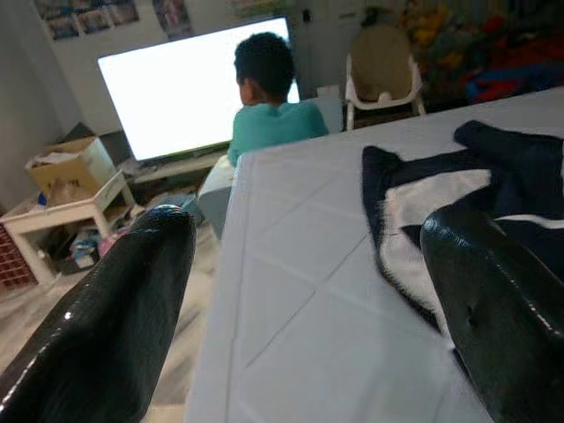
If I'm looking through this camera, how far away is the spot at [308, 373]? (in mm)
approximately 214 millimeters
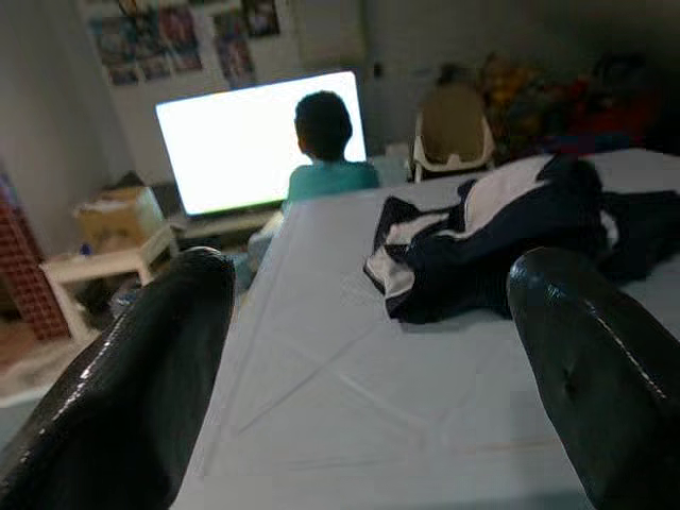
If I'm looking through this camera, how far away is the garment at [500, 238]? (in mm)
approximately 373 millimeters
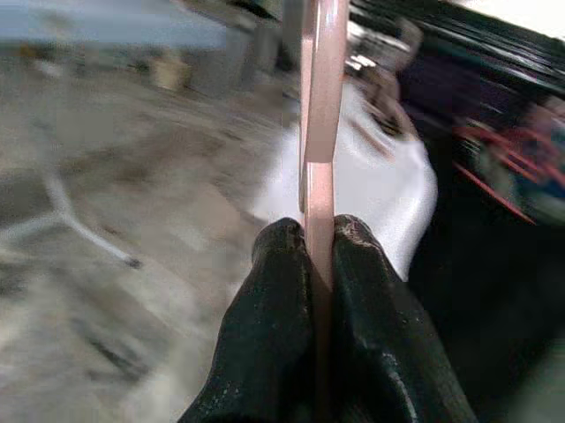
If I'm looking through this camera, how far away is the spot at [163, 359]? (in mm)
approximately 886 millimeters
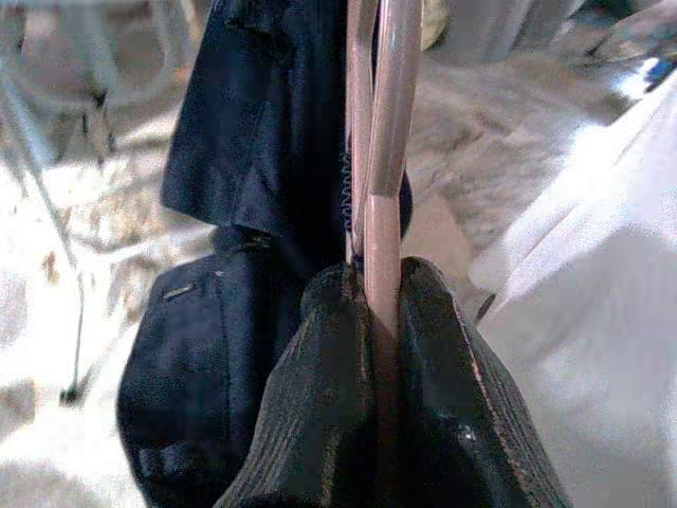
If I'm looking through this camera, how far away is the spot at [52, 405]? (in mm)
approximately 798 millimeters
